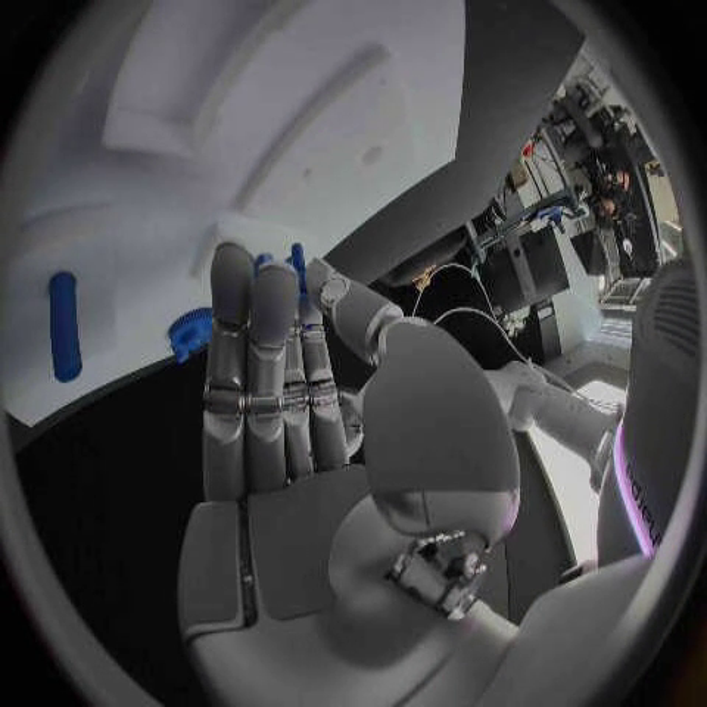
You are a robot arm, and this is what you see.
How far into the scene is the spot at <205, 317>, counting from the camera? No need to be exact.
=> About 18 centimeters.
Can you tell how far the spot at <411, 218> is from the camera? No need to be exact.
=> Estimated at 30 centimeters.
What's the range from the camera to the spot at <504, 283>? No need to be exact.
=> About 93 centimeters from the camera.
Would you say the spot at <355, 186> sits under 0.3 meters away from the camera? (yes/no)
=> Yes.
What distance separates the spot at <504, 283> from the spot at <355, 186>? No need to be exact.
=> Around 124 centimeters.
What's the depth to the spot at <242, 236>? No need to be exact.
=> The spot at <242, 236> sits about 13 centimeters away.
